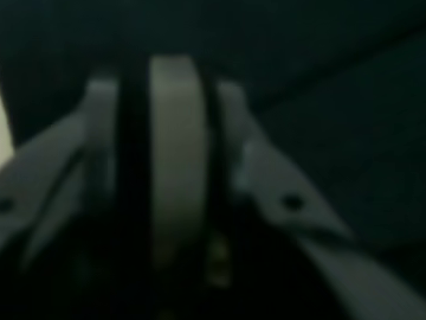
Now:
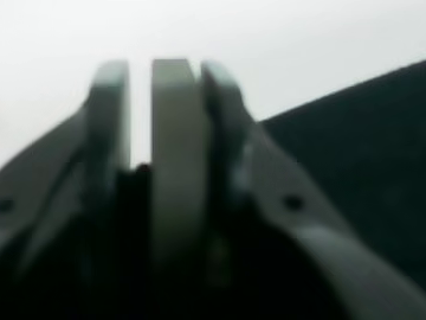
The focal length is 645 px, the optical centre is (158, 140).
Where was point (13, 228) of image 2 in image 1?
on the gripper
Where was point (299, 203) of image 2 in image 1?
on the gripper
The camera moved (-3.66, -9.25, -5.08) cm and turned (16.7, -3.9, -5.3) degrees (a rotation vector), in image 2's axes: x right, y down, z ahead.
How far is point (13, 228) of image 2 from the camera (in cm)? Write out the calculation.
Same point in image 1: it moves with the camera, so can't triangulate
Depth: about 8.2 cm
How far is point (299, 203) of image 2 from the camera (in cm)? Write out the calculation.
Same point in image 1: it moves with the camera, so can't triangulate
Depth: about 8.9 cm
